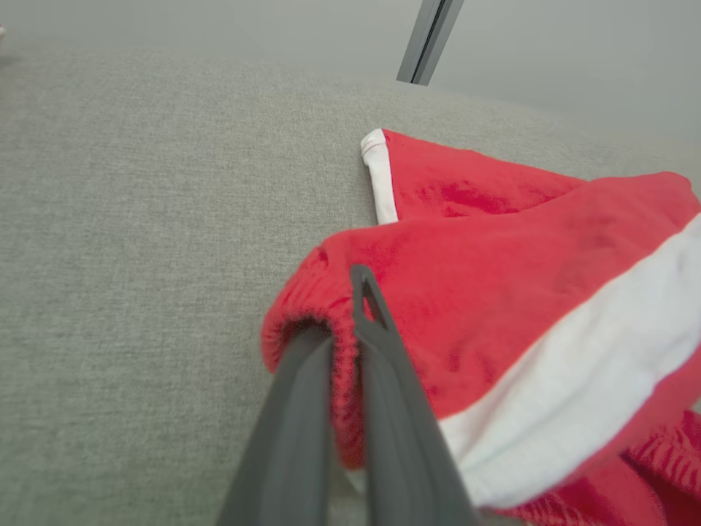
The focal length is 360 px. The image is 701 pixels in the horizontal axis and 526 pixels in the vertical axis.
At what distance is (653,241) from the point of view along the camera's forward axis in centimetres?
15.2

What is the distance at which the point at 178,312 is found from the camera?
0.444ft

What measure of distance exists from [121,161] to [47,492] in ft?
0.471

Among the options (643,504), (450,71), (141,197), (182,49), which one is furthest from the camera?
(450,71)

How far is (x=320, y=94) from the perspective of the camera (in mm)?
268

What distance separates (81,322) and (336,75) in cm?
26.4

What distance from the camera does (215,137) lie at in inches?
8.02

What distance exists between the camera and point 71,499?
0.097 m

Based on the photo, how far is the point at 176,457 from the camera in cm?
10.9

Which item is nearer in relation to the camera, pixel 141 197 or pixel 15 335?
pixel 15 335

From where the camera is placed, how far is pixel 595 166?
285 mm

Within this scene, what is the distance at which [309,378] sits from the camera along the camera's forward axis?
0.224ft

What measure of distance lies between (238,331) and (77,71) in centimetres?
22.1

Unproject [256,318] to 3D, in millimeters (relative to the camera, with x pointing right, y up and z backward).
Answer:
(-37, -22, -141)

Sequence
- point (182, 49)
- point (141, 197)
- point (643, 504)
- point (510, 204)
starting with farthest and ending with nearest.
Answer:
point (182, 49), point (510, 204), point (141, 197), point (643, 504)

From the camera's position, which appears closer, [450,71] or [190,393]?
[190,393]

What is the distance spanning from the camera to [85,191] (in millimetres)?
160

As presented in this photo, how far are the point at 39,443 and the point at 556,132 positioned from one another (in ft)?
1.264

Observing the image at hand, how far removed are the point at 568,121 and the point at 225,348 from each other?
14.70 inches

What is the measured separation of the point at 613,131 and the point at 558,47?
0.360 meters

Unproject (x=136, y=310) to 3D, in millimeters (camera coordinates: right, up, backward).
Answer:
(-79, -17, -133)

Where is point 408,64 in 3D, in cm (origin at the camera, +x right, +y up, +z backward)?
(10.0, 34.1, -60.2)

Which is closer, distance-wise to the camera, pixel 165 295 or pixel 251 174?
pixel 165 295
